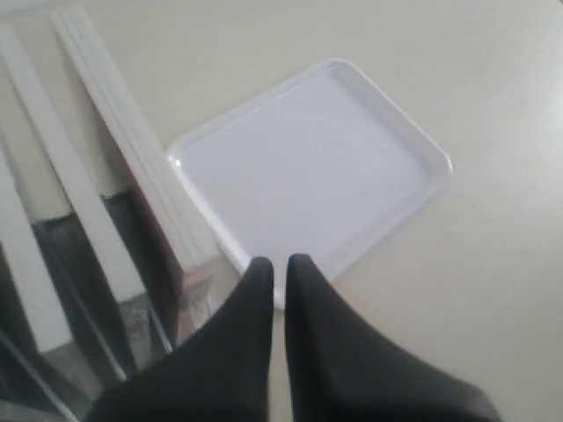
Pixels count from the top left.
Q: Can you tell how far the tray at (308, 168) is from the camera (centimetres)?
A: approximately 44.2 cm
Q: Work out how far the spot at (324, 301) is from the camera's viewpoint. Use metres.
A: approximately 0.090 m
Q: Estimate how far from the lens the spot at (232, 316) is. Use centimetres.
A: approximately 8.2 cm
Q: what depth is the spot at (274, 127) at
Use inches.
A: approximately 18.0 in
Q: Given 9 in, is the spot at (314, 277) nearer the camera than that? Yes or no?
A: yes
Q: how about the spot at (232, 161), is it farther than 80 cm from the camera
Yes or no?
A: no
